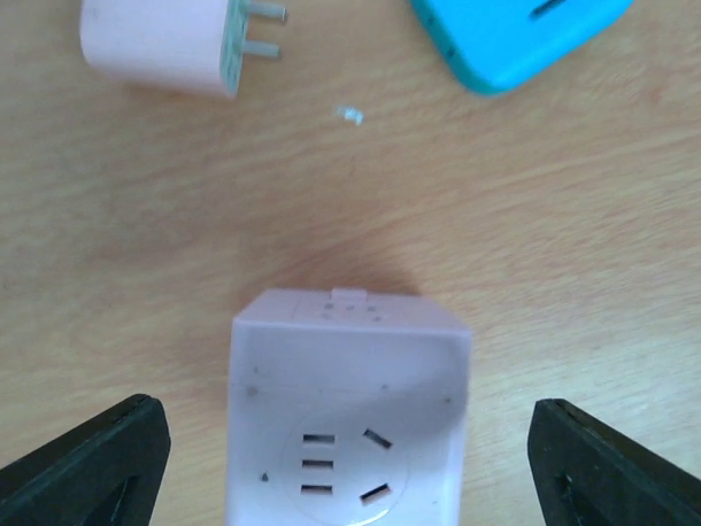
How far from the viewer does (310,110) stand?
0.161 metres

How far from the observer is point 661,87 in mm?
164

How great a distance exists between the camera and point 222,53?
0.135 meters

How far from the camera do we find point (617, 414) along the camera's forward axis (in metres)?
0.174

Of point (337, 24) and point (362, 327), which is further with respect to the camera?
point (337, 24)

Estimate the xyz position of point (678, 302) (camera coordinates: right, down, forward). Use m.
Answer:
(0.125, 0.015, 0.171)

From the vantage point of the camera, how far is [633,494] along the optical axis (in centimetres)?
6.2

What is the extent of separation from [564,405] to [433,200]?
0.310ft

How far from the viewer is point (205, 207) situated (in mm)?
163

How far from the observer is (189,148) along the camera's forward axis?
16.1 cm

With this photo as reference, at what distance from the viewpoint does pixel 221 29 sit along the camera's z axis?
13.2 centimetres

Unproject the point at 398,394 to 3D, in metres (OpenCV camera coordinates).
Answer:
(0.011, 0.030, 0.104)

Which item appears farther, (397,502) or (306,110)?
(306,110)

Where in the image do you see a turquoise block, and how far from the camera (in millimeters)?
(523, 30), 145 millimeters

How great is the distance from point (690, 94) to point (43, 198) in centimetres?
23.9

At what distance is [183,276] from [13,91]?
0.291 feet

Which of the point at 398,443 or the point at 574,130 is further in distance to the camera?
the point at 574,130

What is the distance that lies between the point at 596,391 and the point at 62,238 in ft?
0.684
